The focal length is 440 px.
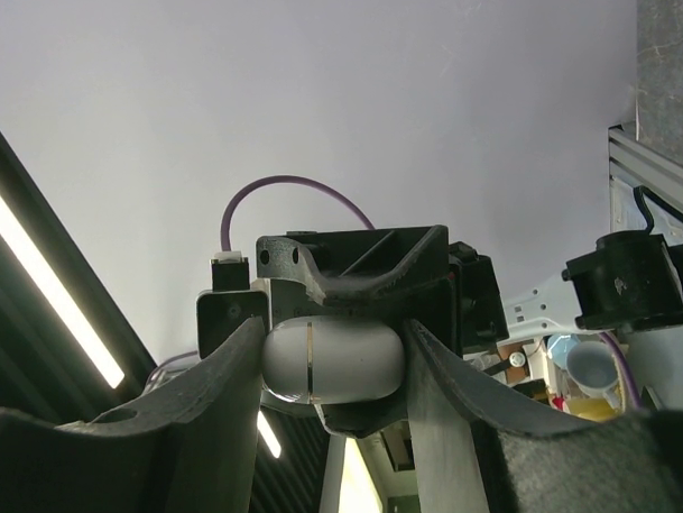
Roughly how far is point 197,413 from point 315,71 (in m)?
0.630

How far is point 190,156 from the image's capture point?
0.707m

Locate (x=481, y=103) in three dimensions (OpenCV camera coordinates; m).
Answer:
(0.203, -0.221, 0.632)

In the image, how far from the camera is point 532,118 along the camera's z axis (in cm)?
63.4

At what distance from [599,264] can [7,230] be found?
205.3 centimetres

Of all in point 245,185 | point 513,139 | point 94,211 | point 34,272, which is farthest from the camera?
point 34,272

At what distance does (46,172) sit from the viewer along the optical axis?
74.2 centimetres

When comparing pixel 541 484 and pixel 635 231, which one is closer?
pixel 541 484

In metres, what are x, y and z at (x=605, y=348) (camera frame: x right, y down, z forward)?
(0.461, 0.161, 0.755)

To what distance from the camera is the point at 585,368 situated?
0.758 metres

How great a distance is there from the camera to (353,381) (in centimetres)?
12.3

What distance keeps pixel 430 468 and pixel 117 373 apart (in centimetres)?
230.2

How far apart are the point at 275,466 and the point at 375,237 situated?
3629 millimetres

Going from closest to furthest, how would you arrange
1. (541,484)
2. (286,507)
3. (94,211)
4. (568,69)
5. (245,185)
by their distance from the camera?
(541,484) < (568,69) < (245,185) < (94,211) < (286,507)

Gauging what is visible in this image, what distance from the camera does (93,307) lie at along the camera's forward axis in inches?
83.65

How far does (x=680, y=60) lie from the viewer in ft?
1.429

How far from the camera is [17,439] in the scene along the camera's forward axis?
0.118 feet

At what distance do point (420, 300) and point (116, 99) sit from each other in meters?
0.666

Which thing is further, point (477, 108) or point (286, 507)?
point (286, 507)

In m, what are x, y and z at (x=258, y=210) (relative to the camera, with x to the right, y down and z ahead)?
(-0.140, -0.078, 0.744)

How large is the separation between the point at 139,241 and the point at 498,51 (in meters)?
0.666

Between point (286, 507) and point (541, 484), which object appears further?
point (286, 507)

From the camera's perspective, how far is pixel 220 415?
82 mm
